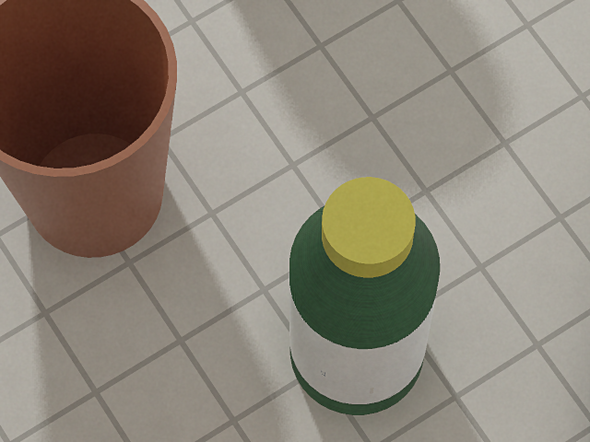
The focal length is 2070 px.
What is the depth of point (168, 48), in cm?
71.6
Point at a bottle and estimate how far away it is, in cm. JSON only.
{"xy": [361, 297], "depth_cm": 68.0}
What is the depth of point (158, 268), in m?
0.804
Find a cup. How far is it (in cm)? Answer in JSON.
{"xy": [85, 116], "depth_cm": 80.8}
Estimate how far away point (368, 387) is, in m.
0.748
